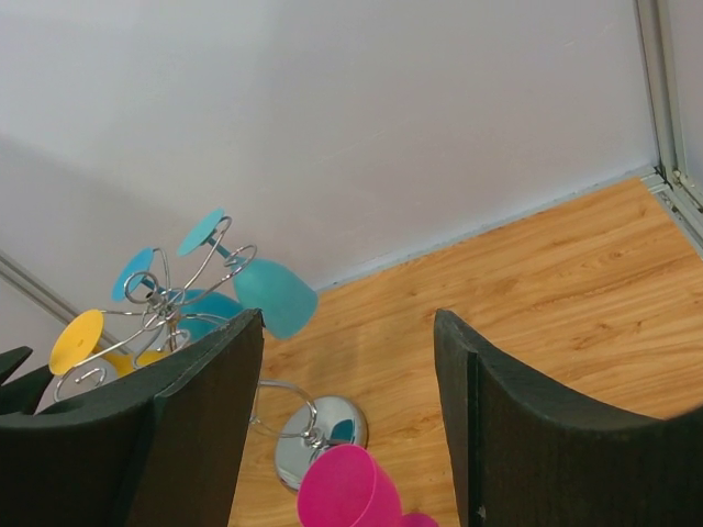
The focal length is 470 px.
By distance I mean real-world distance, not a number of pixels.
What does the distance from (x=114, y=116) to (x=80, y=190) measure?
176 mm

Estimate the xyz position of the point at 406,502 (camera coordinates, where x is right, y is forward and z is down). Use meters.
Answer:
(0.066, 0.555, 0.282)

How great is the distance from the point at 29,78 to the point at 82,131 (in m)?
0.10

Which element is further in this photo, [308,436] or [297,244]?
[297,244]

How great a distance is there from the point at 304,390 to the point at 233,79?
0.50 m

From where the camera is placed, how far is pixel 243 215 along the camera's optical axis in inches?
34.37

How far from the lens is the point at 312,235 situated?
0.89 m

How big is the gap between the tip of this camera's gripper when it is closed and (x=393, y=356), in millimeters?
594

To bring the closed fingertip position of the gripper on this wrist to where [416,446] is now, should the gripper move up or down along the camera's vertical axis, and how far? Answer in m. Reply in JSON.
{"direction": "down", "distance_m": 0.215}

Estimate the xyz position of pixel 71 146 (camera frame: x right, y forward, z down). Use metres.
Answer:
(-0.468, 0.800, -0.196)

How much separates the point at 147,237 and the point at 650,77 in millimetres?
887

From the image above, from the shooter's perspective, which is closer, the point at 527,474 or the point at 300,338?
the point at 527,474

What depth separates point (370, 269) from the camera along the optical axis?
921 mm

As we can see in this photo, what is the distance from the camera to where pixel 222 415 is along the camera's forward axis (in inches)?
4.28

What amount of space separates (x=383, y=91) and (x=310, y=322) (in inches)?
16.90

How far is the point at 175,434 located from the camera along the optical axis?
0.08 meters

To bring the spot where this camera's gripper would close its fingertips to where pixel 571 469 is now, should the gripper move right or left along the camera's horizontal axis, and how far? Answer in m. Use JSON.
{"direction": "right", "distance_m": 0.025}

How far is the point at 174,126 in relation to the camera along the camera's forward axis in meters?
0.77

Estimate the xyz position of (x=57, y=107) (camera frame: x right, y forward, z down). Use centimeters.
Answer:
(-46.6, 75.7, -24.9)

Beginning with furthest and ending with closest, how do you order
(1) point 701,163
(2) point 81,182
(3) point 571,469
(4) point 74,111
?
(2) point 81,182 → (4) point 74,111 → (1) point 701,163 → (3) point 571,469

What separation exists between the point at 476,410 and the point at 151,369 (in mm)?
66

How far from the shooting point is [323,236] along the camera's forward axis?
89.3cm

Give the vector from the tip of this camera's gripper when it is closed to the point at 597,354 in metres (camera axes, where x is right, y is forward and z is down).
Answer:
(0.299, 0.412, 0.091)

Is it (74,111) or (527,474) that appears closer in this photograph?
(527,474)

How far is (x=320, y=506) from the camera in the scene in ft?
1.44

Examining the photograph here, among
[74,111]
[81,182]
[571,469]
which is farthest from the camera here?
[81,182]

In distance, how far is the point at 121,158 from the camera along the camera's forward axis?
0.81m
